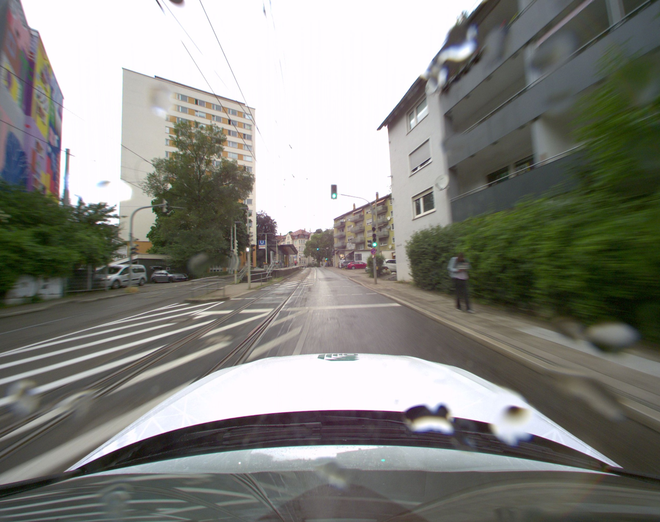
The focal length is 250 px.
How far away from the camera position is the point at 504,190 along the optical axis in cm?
944

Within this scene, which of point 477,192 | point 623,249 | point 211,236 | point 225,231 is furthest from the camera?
point 225,231

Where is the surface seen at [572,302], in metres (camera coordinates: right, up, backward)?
(4.42, -0.78, -4.58)

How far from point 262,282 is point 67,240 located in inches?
460

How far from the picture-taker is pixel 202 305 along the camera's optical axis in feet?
31.5

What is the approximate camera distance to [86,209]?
17.5m

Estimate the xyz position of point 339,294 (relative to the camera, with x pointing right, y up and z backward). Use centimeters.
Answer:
(22, -161, -1158)

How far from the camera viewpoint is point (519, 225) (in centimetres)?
591

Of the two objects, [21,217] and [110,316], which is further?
[21,217]

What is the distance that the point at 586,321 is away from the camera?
4.88m

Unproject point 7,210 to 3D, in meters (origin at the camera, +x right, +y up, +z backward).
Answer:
(-15.83, 2.33, -11.96)

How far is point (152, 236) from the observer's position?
4093cm

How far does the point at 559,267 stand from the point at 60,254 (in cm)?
2034

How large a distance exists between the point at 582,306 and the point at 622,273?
4.54 ft

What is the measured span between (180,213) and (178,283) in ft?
31.7

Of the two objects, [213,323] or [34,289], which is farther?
[34,289]

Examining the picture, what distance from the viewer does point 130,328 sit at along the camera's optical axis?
20.9ft

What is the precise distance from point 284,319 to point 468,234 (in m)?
6.14

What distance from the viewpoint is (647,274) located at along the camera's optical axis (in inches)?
145

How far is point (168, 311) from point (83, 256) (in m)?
10.6

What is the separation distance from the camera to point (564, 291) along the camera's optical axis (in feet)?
17.0

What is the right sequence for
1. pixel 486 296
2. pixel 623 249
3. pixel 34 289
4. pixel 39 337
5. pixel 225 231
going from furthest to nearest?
pixel 225 231
pixel 34 289
pixel 486 296
pixel 39 337
pixel 623 249

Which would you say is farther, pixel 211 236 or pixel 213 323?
pixel 211 236
